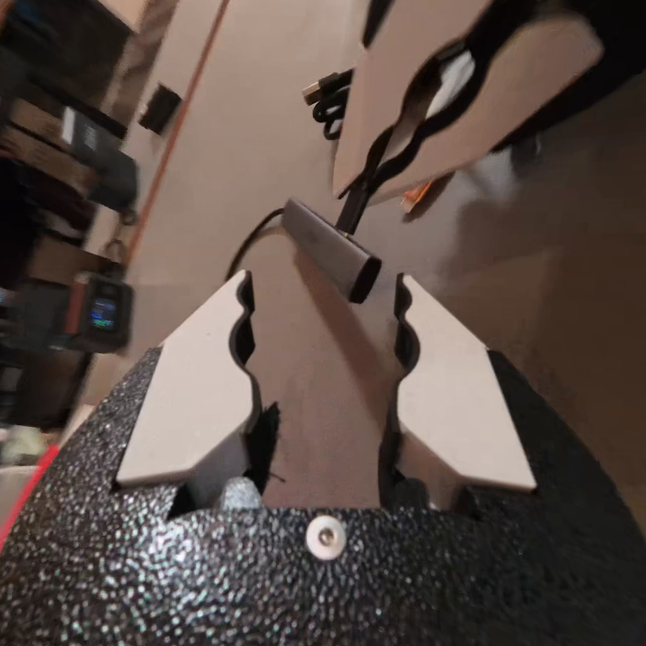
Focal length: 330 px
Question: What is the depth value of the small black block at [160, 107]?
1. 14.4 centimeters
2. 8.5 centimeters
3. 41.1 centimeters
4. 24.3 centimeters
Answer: 3

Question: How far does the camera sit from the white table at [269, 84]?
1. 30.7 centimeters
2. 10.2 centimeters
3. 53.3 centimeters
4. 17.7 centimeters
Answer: 1

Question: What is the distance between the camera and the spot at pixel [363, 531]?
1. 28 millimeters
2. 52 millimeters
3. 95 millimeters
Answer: 2

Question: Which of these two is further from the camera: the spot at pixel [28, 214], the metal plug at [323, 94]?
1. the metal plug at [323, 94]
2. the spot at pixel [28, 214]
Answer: 2

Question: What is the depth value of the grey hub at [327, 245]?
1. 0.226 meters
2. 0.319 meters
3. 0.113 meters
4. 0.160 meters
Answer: 4

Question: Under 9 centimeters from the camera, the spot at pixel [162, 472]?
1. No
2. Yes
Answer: 2

